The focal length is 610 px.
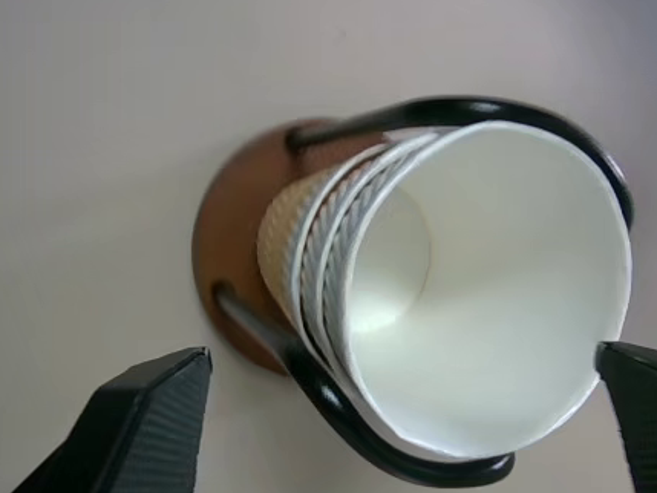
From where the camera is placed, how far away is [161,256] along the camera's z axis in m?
0.245

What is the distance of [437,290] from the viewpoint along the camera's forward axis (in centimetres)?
24.5

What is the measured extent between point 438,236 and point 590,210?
3.78 inches

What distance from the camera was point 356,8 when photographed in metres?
0.264

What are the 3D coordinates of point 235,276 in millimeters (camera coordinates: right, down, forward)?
(-39, 13, 253)

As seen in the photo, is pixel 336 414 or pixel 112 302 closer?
pixel 336 414

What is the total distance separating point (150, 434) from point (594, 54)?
313 millimetres

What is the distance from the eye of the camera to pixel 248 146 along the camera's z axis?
0.253 m

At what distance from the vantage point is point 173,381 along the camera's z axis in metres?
0.084

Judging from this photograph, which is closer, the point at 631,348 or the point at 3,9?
the point at 631,348

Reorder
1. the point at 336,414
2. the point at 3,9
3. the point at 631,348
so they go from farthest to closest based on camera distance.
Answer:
the point at 3,9 > the point at 336,414 > the point at 631,348

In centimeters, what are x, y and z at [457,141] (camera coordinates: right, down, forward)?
(3.2, -2.6, 15.3)

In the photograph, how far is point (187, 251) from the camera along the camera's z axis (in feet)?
0.818

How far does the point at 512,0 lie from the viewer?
0.292 metres

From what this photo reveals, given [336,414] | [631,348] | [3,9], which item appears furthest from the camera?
[3,9]

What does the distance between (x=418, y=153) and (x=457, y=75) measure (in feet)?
0.503

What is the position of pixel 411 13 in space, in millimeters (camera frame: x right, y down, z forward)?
(37, -102, 273)

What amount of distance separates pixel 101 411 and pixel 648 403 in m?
0.075

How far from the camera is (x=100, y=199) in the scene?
235 mm

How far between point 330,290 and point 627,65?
10.10 inches

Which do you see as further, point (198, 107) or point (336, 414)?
point (198, 107)

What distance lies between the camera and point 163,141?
24.1cm

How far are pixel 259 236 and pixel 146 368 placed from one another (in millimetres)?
160
